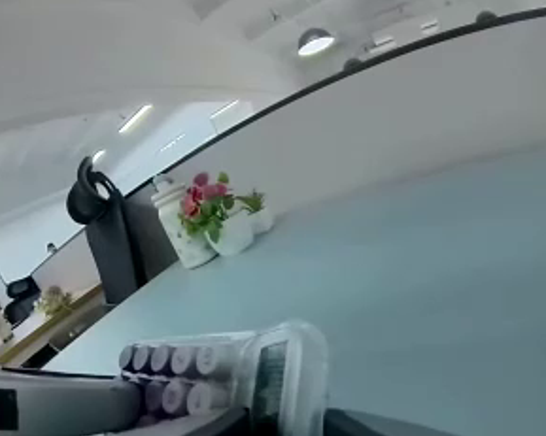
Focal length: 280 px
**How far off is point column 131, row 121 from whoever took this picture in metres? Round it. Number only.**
5.00

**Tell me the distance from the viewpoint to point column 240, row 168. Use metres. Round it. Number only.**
0.73

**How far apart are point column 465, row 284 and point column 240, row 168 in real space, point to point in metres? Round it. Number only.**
0.61

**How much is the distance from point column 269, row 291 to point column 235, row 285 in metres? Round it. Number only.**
0.08

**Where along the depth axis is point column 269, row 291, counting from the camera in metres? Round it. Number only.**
0.32

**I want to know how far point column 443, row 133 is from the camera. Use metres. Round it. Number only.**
0.50

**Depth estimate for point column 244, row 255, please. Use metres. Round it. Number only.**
0.50

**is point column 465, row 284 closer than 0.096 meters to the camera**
no

